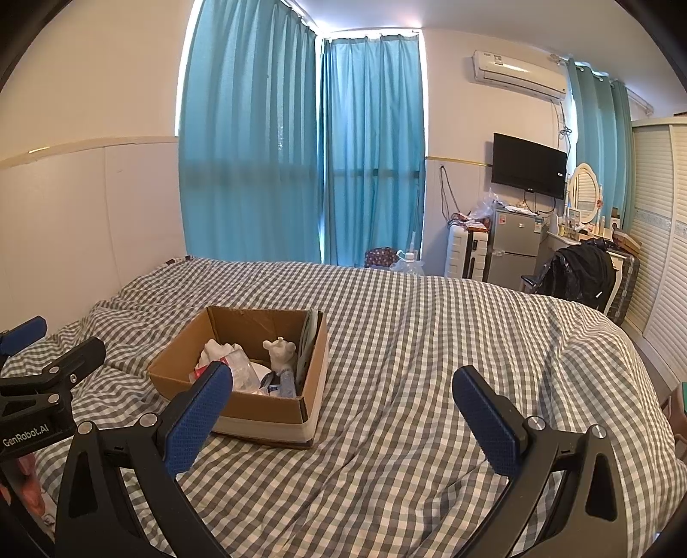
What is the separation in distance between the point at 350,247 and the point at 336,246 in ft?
0.421

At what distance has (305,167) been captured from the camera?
1891 mm

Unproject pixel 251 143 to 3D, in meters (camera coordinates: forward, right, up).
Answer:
(1.230, -0.490, 0.784)

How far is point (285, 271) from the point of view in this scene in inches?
29.42

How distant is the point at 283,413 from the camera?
0.255 m

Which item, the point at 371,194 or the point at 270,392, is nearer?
the point at 270,392

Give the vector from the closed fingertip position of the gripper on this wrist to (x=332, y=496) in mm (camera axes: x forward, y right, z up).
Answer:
(97, -11, -194)

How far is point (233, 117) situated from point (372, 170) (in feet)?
4.556

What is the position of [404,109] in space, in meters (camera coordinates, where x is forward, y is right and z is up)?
(1.848, 0.538, 1.521)

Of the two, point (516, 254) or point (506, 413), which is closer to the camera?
point (506, 413)

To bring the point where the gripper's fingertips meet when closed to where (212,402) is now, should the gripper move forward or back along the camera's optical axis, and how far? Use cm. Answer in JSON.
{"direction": "back", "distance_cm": 4.4}

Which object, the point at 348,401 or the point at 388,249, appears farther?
the point at 388,249

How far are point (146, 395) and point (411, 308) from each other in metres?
0.539

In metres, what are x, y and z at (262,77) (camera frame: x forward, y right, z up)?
(1.157, -0.466, 1.246)

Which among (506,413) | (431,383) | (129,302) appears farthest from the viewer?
(129,302)

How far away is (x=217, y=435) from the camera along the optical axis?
290mm

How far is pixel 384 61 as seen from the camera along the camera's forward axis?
170.4 centimetres

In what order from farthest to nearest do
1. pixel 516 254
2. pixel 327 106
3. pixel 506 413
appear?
pixel 327 106 > pixel 516 254 > pixel 506 413

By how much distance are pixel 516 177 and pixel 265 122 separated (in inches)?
74.12

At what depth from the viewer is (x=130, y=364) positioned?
371mm

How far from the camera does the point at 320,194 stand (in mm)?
2263

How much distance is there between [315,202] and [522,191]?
1789 mm

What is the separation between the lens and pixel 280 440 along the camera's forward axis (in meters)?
0.281

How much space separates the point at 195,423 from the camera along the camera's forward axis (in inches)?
2.83

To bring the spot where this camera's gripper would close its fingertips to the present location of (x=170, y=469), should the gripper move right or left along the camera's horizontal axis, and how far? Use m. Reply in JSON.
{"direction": "left", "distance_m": 0.051}

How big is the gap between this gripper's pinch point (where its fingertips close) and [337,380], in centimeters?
29.8

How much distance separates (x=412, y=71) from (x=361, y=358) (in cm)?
240.5
